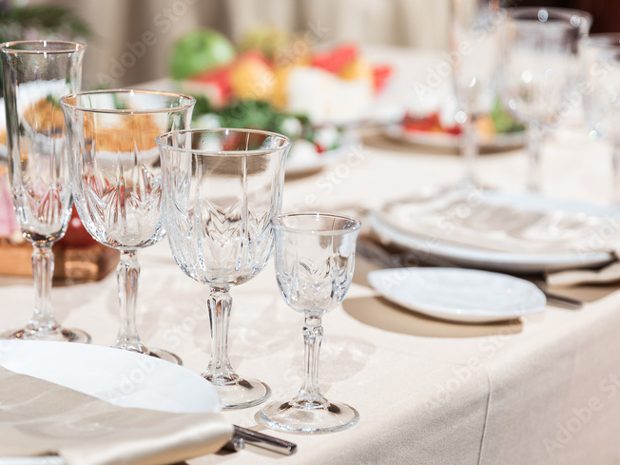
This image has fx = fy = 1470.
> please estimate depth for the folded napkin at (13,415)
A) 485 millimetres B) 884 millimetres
B) 884 millimetres
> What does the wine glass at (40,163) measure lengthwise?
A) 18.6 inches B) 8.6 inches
B) 8.6 inches
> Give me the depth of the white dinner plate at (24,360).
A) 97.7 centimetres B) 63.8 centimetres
A) 97.7 centimetres
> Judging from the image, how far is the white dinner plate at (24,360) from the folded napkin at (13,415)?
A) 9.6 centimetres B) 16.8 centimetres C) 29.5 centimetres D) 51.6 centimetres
A) 9.6 centimetres
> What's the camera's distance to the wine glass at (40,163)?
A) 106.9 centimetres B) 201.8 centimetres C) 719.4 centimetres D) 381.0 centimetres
A) 106.9 centimetres
